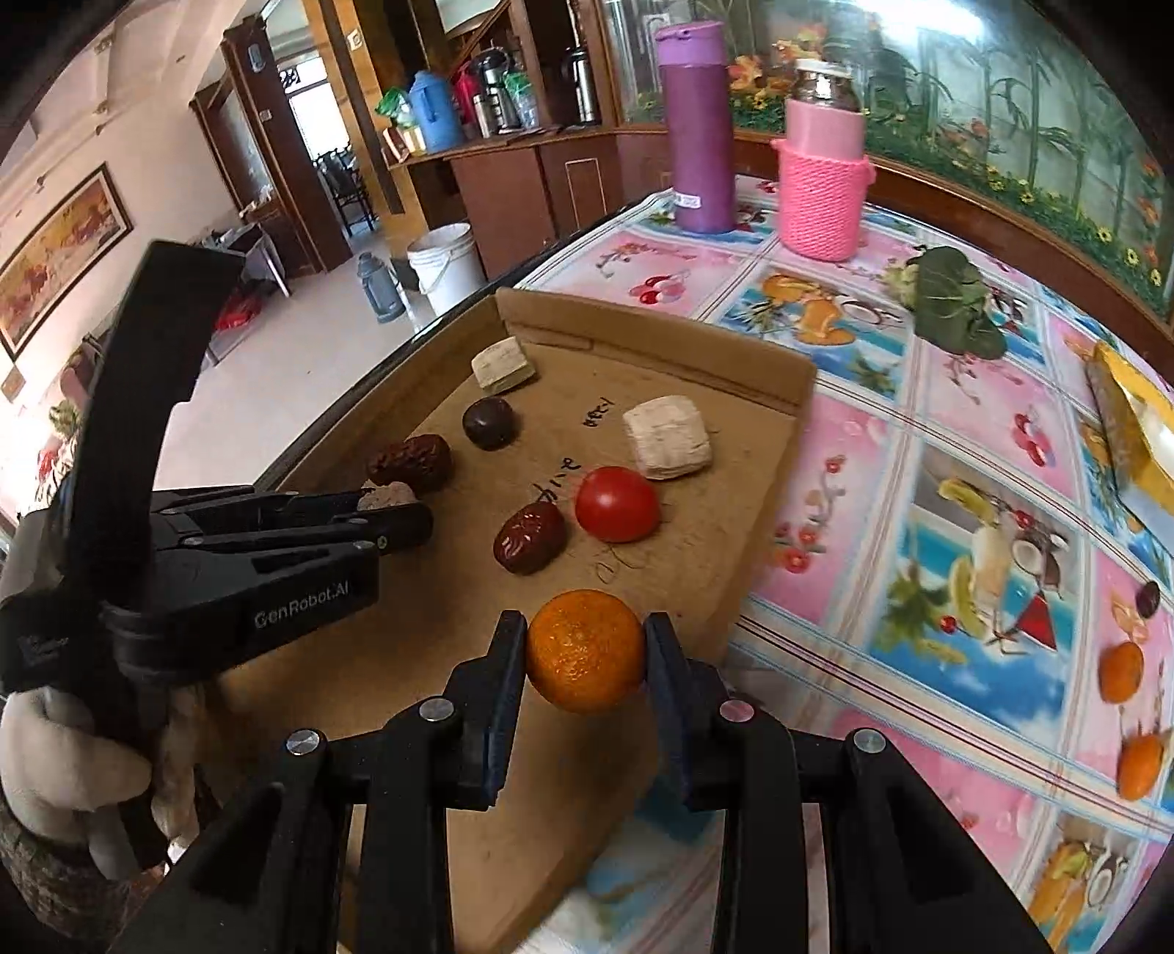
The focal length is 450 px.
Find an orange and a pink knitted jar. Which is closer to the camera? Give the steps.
Orange: pixel (585, 652), depth ≈ 10.4 cm
Pink knitted jar: pixel (820, 193), depth ≈ 26.1 cm
Compare the depths: 10.4 < 26.1
Closer to the camera: orange
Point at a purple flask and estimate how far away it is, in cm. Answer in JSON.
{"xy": [695, 127], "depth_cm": 28.1}
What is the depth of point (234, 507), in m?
0.142
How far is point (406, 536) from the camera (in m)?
0.176
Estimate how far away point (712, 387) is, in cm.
23.1
